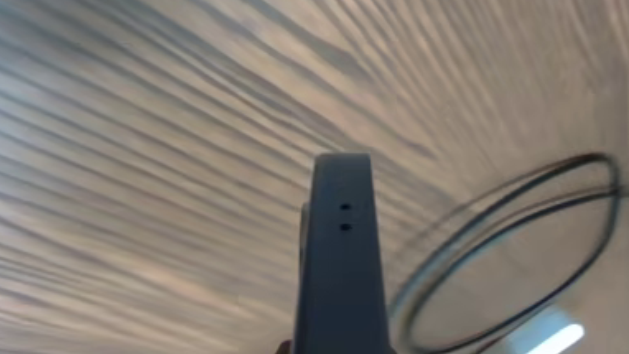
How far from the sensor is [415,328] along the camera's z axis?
15.05 inches

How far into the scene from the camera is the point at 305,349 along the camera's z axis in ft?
0.249

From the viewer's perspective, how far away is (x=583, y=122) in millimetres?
281

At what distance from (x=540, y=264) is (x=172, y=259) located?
0.278m

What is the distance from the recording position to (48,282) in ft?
0.715

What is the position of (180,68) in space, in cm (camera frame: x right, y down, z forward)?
(-4.3, -3.5, 17.4)

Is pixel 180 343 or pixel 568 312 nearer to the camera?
pixel 180 343

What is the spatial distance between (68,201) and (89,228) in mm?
16

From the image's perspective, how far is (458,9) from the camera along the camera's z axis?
0.198 metres

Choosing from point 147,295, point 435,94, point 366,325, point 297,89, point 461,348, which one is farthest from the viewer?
point 461,348

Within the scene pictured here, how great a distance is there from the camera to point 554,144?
0.285m

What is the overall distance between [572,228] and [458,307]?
0.098 metres

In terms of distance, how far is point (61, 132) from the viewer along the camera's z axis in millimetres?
175

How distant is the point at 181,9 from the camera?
16.1 cm

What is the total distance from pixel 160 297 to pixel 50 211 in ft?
0.244

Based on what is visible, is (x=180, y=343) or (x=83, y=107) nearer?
(x=83, y=107)

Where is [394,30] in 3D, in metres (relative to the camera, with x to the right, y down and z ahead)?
(0.029, -0.054, 0.194)

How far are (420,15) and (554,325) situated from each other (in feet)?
1.175

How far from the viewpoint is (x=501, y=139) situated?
0.867ft

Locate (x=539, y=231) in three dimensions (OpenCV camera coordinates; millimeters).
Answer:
(151, 37, 350)

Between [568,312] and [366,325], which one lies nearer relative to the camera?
[366,325]

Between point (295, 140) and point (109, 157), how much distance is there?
0.069 meters

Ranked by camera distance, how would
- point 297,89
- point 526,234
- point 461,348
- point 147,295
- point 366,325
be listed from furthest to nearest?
point 461,348 > point 526,234 > point 147,295 > point 297,89 > point 366,325
